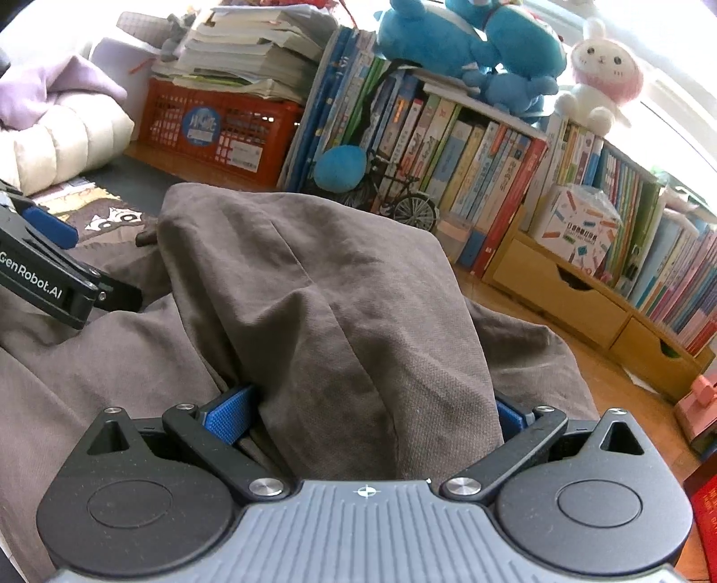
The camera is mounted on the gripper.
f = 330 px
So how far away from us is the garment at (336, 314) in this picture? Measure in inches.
4.5 inches

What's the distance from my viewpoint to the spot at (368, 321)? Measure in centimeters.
11.0 centimeters

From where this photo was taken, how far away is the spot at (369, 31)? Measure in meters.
0.370 meters

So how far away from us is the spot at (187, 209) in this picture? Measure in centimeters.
16.1 centimeters

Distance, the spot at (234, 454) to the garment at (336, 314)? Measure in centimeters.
6.1 centimeters

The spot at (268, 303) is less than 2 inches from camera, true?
no

